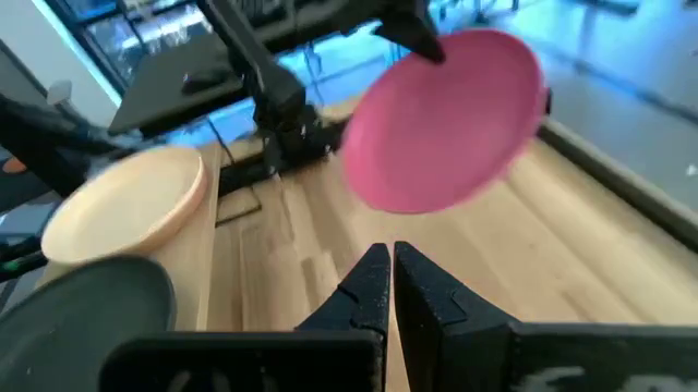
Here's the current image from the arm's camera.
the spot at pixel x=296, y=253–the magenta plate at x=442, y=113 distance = 28.7 centimetres
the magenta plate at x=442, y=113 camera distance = 35.3 centimetres
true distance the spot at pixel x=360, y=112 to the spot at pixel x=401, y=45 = 8.3 centimetres
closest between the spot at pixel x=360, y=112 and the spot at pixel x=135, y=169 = the spot at pixel x=360, y=112
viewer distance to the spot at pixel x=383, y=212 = 52.8 centimetres
